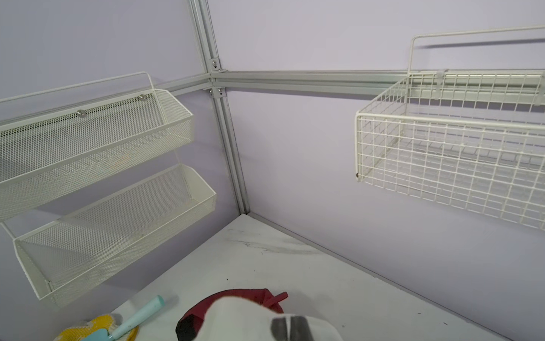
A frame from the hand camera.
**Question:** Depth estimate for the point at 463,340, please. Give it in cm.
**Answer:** 40.0 centimetres

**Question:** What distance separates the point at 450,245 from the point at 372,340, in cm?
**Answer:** 20.9 centimetres

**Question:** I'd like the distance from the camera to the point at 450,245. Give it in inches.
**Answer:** 16.6 inches

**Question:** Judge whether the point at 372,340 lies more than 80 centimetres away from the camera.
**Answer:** No

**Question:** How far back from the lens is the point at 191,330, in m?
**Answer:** 0.421 metres

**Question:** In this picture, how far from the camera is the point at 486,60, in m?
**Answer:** 0.300 metres

